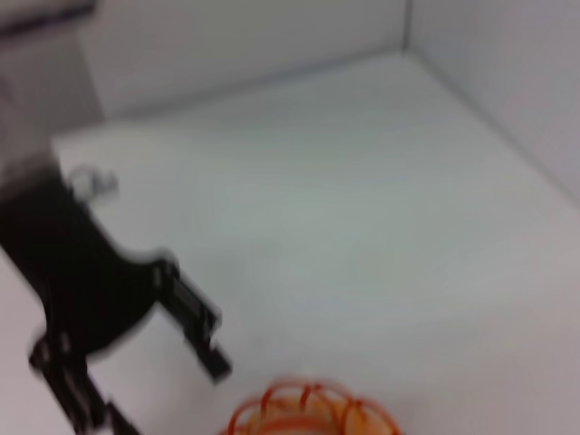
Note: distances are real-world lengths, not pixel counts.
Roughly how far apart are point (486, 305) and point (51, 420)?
32.9 centimetres

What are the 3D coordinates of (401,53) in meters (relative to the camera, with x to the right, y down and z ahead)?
(0.134, -0.211, 0.703)

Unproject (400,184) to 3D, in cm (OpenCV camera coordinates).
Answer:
(10.1, -3.3, 53.0)

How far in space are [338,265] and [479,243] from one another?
12.3 cm

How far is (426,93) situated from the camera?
637 mm

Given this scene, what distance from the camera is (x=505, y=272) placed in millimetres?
448

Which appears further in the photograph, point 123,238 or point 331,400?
point 123,238

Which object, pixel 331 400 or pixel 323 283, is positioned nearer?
pixel 331 400

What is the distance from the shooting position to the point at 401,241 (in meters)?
0.479

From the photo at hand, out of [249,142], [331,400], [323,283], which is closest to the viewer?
[331,400]

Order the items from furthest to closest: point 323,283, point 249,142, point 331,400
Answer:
point 249,142
point 323,283
point 331,400

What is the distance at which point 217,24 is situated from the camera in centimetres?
65.6

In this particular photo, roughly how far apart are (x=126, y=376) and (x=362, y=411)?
17.5cm

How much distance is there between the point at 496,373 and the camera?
1.266ft

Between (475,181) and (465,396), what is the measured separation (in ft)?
0.736

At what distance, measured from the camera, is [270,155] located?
57.5 cm

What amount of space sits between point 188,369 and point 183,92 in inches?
14.81

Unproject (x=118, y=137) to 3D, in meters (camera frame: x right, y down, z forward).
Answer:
(-0.198, -0.091, 0.614)

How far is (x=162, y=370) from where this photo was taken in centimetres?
40.8

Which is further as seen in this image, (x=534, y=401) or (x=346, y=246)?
(x=346, y=246)

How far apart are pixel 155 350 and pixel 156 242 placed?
113 mm

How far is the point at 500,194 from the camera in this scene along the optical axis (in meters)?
0.513

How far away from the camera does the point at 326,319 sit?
0.427m
